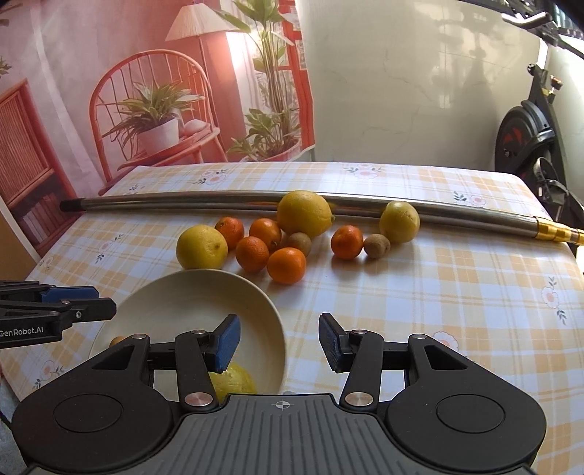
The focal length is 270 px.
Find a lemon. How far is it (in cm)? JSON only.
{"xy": [201, 248], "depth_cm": 26.9}
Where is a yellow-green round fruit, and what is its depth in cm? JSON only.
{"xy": [400, 218], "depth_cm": 26.7}
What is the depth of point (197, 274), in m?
0.27
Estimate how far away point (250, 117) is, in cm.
93.6
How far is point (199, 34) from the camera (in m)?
0.63
